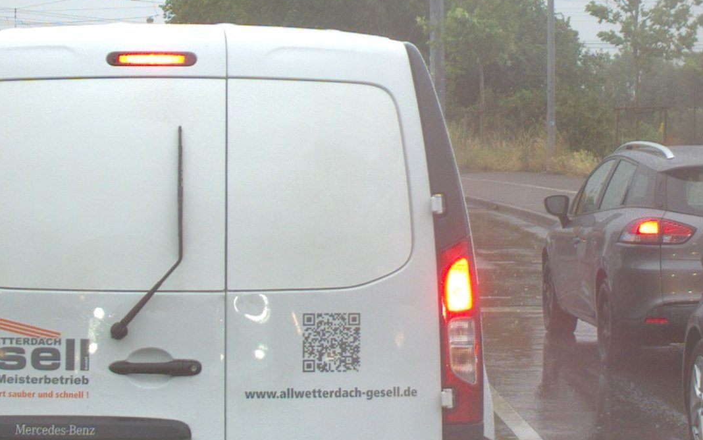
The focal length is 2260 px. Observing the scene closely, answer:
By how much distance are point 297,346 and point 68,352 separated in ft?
1.92

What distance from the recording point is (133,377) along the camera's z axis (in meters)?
5.78

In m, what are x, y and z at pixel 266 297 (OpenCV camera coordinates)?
(-0.22, 0.19, 5.75)

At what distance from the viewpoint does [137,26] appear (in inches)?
227

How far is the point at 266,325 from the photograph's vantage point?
5779mm

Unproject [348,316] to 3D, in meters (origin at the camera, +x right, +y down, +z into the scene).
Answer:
(-0.01, 0.25, 5.82)

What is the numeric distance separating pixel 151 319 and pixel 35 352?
307mm

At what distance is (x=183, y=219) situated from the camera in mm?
5787

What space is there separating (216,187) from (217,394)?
0.53 m

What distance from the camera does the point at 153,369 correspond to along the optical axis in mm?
5765

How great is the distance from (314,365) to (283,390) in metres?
0.10

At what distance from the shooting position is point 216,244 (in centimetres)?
576

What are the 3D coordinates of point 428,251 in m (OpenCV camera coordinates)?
(0.20, 0.08, 5.87)

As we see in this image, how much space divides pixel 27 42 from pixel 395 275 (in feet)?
3.69

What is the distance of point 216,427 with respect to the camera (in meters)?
5.75

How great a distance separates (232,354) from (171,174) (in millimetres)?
484

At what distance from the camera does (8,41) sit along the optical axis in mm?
5754

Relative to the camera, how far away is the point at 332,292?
5.80 metres
